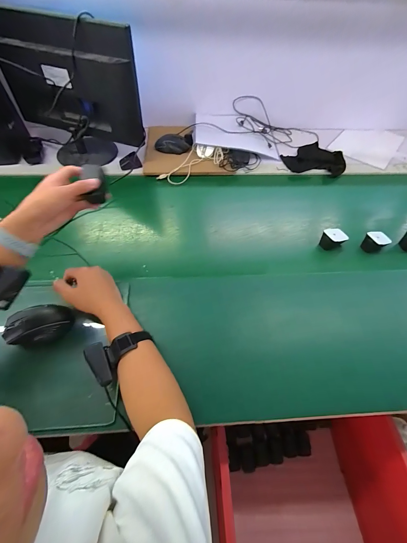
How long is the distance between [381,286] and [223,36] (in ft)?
2.836

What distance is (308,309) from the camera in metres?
0.625

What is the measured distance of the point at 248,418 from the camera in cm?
42.0

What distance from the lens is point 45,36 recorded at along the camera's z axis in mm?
651

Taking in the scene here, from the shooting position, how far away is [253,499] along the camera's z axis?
0.688m

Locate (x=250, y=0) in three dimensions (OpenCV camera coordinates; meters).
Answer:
(0.133, -0.749, 0.675)

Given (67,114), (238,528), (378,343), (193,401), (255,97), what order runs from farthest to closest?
(255,97)
(67,114)
(238,528)
(378,343)
(193,401)

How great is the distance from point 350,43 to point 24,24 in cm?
91.1

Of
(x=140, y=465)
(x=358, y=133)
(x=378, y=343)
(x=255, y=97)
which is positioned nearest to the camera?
(x=140, y=465)

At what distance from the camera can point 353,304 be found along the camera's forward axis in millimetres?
587

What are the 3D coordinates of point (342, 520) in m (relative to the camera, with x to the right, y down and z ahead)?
(0.379, 0.678, 0.635)

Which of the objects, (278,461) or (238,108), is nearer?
(278,461)

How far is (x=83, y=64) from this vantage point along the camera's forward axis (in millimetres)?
631

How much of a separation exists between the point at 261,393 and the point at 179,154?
767 millimetres

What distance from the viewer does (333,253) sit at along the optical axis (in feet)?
2.047

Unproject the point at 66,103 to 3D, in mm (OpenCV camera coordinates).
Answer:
(-404, -497, 736)

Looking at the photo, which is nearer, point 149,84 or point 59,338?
point 59,338

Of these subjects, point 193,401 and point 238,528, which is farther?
point 238,528

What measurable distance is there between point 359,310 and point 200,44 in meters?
0.924

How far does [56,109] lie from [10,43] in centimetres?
16.5

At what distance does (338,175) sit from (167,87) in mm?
684

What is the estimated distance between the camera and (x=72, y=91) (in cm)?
69.4

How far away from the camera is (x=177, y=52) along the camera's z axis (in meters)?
0.801
